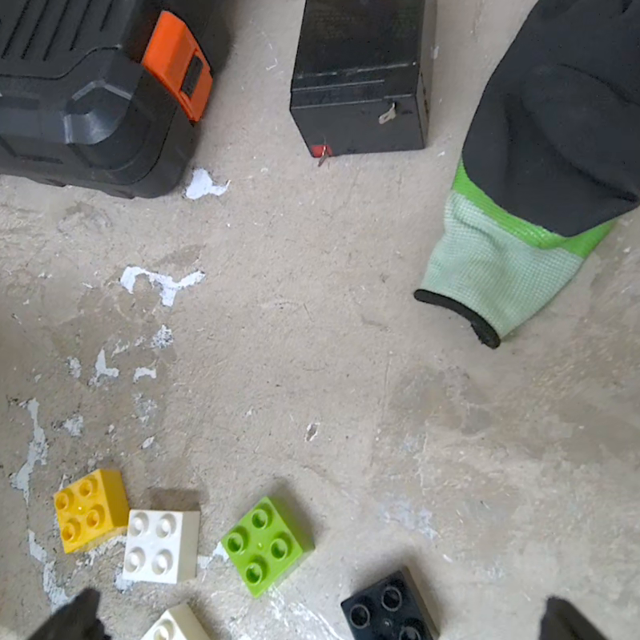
Query: If the black-and-green work glove must leave the photo by the nearest side, which way does it travel, right or left?
Result: right
Query: Pushing a blind up over this picture from the bottom, which disappears first: the yellow square brick at x=92, y=508 or the orange latch?
Result: the yellow square brick
Query: If I want to set a napkin beside the black-and-green work glove on the side away from the orange latch, which side of the black-and-green work glove is that in the image, right or left?
Result: right
Query: On which side should I place a label so it stays clear of the white square brick at x=162, y=531, left or right?
Result: right
Query: Which direction, right or left, would a camera pan that heads away from the orange latch?
Result: right
Query: Placing ten identical items end to end, which would make the shorter row: ten of the white square brick at x=162, y=531 or the small plain black box at x=359, y=103?
Result: the white square brick
